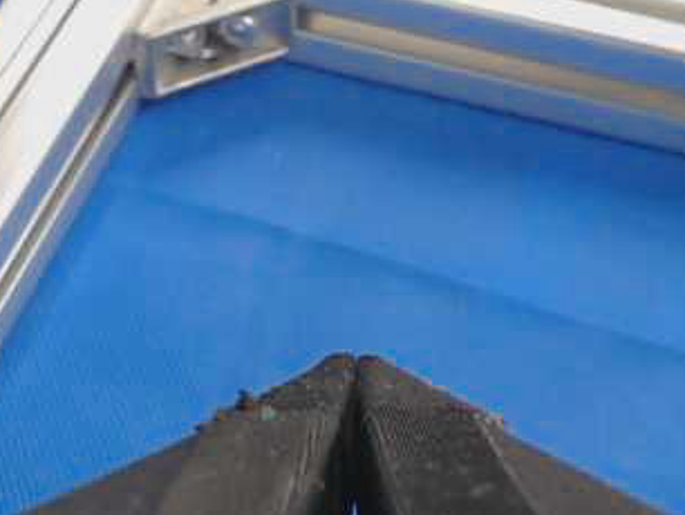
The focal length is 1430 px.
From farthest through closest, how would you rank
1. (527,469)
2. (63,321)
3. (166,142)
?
(166,142)
(63,321)
(527,469)

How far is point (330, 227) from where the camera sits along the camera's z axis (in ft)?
1.035

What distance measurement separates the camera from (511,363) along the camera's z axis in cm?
29.3

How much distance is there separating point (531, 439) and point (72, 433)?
0.294 feet

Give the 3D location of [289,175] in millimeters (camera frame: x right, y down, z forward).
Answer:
(-12, -19, 325)

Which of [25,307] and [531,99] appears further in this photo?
[531,99]

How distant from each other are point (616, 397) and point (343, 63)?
0.110m

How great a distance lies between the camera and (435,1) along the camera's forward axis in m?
0.332

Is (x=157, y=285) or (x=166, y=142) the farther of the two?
(x=166, y=142)

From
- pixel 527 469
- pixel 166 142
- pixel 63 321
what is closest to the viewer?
pixel 527 469

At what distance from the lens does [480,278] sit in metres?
0.308

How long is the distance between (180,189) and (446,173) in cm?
6.1

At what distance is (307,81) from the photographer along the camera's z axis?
349 millimetres

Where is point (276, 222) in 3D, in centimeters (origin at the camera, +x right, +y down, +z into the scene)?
(-1.5, -0.8, 31.5)

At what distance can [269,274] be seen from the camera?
0.998 feet

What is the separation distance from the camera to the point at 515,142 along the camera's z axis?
0.339 meters

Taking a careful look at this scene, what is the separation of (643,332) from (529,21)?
0.254 ft

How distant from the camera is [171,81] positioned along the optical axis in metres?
0.336

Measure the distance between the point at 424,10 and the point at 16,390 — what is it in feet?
0.428

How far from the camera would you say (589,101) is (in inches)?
13.17

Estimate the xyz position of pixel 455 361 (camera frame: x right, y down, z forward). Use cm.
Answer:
(2.3, 2.1, 29.2)

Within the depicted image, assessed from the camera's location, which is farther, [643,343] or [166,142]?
[166,142]

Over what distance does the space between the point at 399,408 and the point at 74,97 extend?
192 mm
